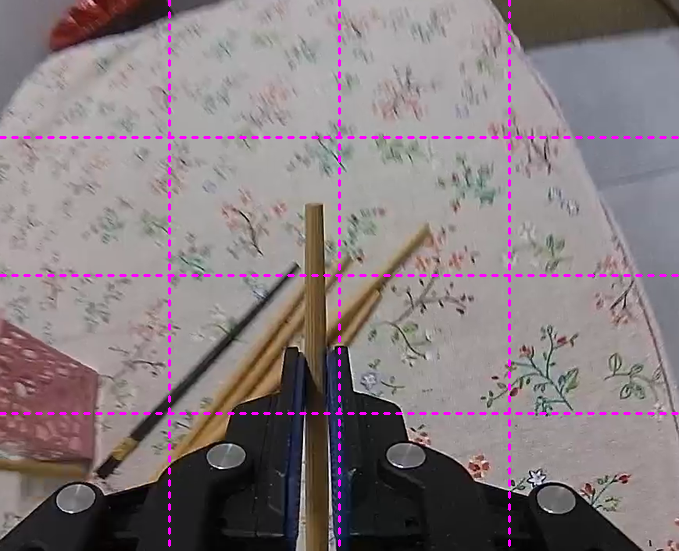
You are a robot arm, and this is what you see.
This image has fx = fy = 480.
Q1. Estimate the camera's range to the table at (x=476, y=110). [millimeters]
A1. 311 mm

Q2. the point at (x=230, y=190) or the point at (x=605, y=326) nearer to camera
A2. The point at (x=605, y=326)

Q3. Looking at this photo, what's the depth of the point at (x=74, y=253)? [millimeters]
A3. 378 mm

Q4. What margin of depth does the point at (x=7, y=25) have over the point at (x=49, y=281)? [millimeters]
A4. 277 mm

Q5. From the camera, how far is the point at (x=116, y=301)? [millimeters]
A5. 339 mm

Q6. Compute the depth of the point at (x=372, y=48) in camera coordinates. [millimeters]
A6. 373 mm

